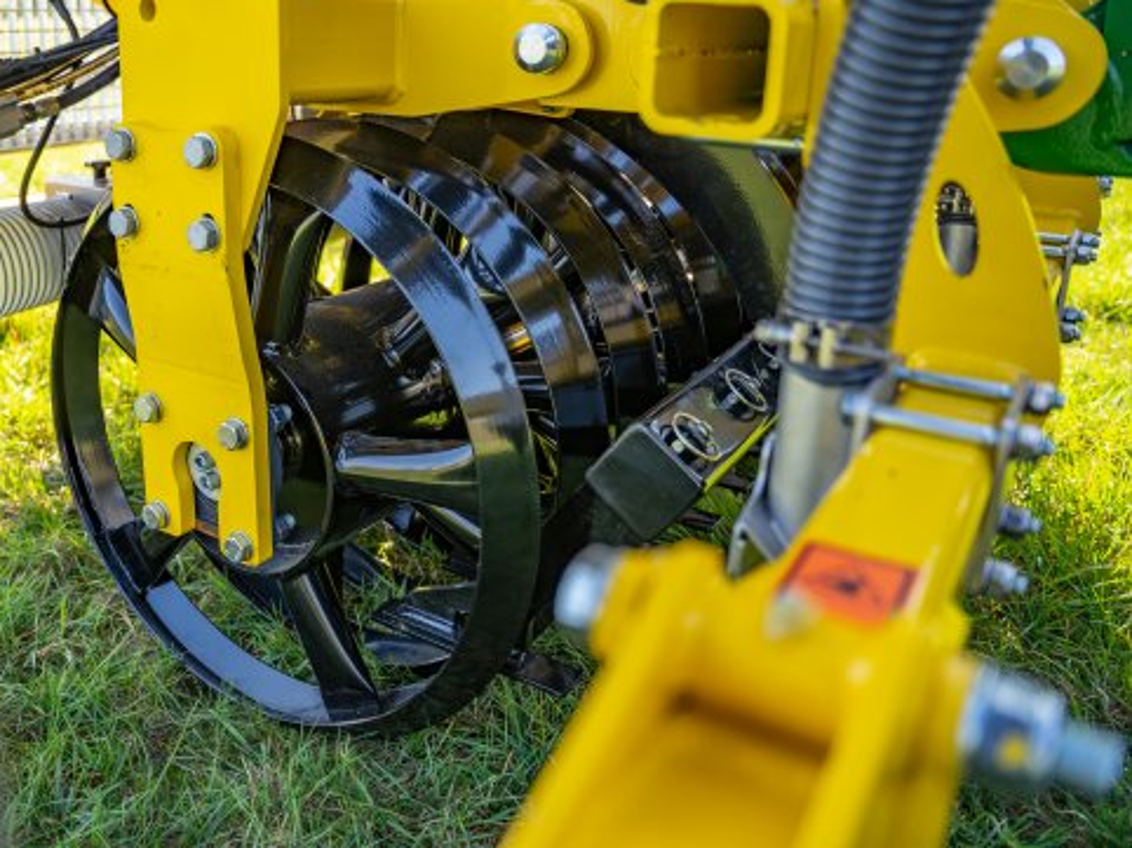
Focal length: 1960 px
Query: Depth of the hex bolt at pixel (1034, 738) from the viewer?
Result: 91.7 centimetres
